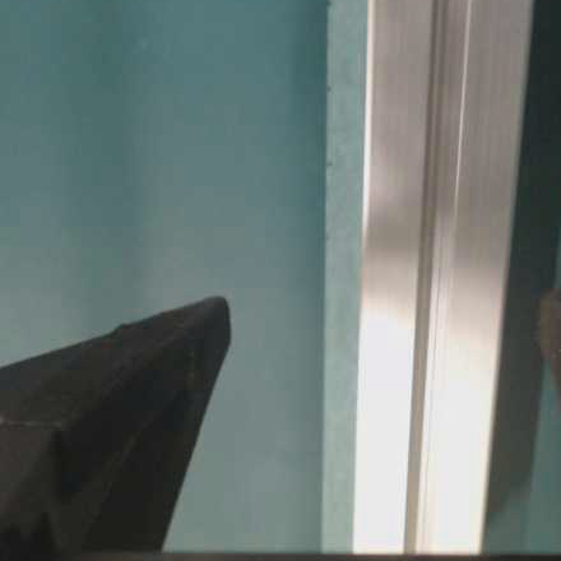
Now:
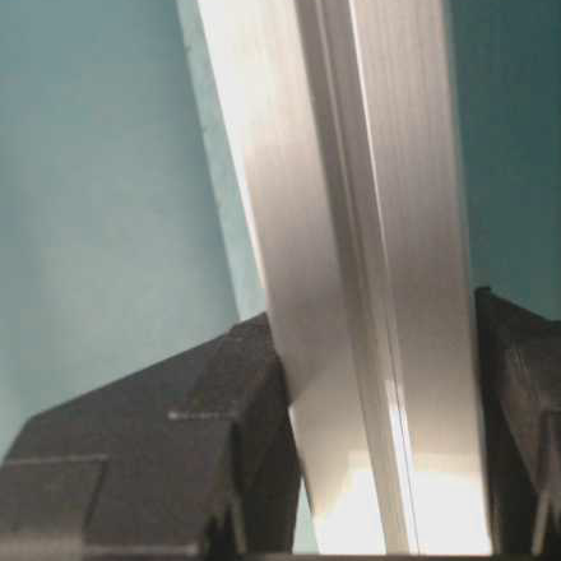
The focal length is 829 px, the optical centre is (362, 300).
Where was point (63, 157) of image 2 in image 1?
[194, 142]
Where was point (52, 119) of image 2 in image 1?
[192, 104]
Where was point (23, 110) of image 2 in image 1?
[166, 91]
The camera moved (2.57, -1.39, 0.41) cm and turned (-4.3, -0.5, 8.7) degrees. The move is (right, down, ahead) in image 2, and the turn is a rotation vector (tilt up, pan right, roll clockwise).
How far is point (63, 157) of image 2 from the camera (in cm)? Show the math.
In image 1: (194, 142)
Lens distortion: small
With the camera's turn undone = (194, 142) rotated by (4.3, 0.5, -8.7) degrees = (172, 104)
Parallax in x = 172 − 63 = 109 px
Pixels from centre = 172 − 362 = -190 px
Depth = (focal length × move right − pixels from centre × move ahead) ÷ parallax = (829 × 2.57 − (-190) × 0.41) ÷ 109 = (2130.53 − (-77.9)) ÷ 109 = 2208.43 ÷ 109 = 20.3 cm
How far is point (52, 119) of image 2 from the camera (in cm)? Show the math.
In image 1: (192, 104)
Lens distortion: small
With the camera's turn undone = (192, 104) rotated by (4.3, 0.5, -8.7) degrees = (163, 66)
Parallax in x = 163 − 52 = 111 px
Pixels from centre = 163 − 362 = -199 px
Depth = (focal length × move right − pixels from centre × move ahead) ÷ parallax = (829 × 2.57 − (-199) × 0.41) ÷ 111 = (2130.53 − (-81.59)) ÷ 111 = 2212.12 ÷ 111 = 19.9 cm
